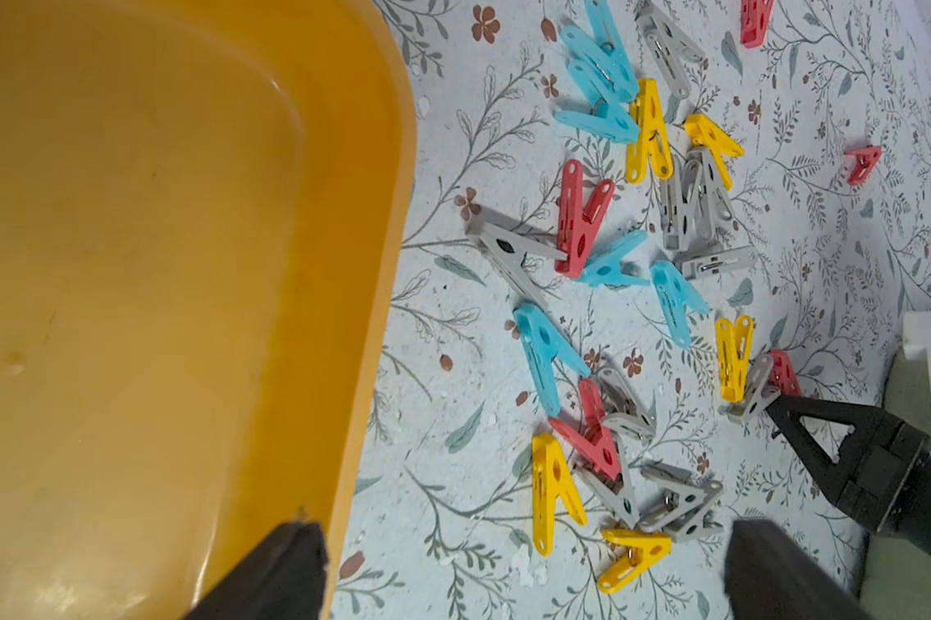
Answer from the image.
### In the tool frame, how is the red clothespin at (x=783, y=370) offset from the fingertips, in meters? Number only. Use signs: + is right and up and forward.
[0.199, -0.201, 0.289]

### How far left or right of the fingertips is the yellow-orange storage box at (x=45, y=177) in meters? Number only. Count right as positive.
-0.144

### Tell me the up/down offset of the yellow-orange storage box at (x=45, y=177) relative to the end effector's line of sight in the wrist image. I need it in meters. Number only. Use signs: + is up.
0.031

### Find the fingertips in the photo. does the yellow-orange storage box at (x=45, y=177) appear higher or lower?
higher

